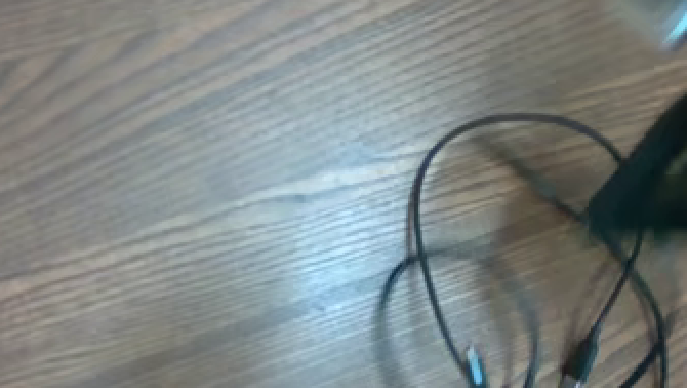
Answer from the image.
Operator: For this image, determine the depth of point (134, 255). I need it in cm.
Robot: I'd say 41.6cm.
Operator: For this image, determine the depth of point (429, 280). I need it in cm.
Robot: I'd say 43.2cm.
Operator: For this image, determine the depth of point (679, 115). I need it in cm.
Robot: I'd say 26.5cm.
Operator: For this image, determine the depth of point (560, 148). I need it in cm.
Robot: I'd say 45.9cm.
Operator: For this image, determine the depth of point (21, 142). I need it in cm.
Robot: I'd say 42.2cm.
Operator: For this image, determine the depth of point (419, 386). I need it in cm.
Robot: I'd say 41.9cm.
